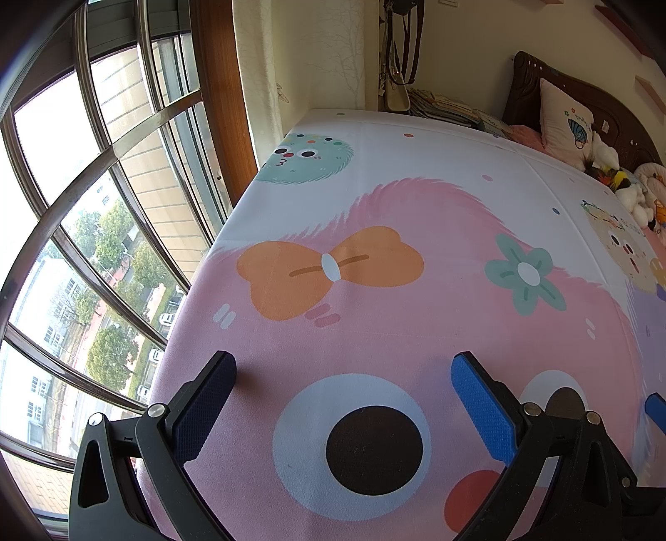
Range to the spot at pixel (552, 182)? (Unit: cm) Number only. 24.2
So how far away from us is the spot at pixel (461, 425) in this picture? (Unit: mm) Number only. 89
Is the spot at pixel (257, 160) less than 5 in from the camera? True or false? False
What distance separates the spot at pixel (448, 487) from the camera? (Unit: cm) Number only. 7.2
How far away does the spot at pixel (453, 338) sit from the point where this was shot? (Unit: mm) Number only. 114
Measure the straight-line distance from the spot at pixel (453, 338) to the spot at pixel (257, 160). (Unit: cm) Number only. 30.1
